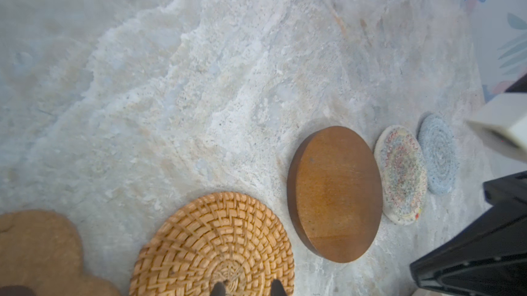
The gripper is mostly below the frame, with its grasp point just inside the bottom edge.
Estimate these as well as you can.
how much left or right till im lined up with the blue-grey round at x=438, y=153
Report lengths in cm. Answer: right 26.5
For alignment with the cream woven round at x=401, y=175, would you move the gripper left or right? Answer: right
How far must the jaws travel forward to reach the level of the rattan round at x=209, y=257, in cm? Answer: 2.8
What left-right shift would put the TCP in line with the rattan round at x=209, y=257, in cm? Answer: left 1.9
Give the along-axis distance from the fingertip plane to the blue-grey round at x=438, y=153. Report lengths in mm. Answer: 194
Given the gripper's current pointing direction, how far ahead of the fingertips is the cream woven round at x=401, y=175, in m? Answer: 0.140
